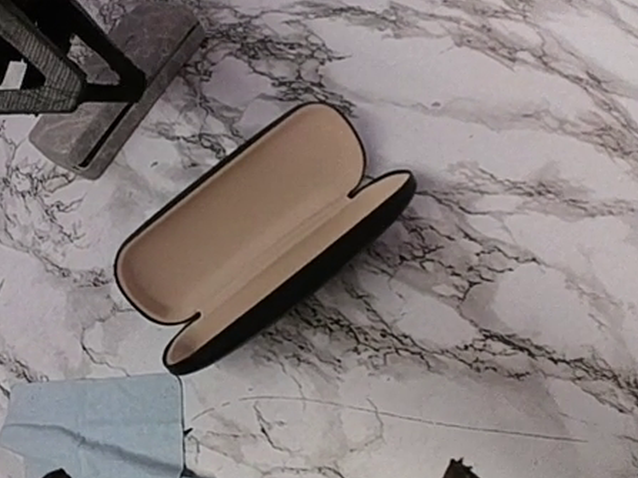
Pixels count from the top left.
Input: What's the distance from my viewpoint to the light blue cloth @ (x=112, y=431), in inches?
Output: Roughly 10.8 inches.
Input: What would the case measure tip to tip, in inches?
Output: It's about 6.2 inches long.
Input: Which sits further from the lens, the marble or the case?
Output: the case
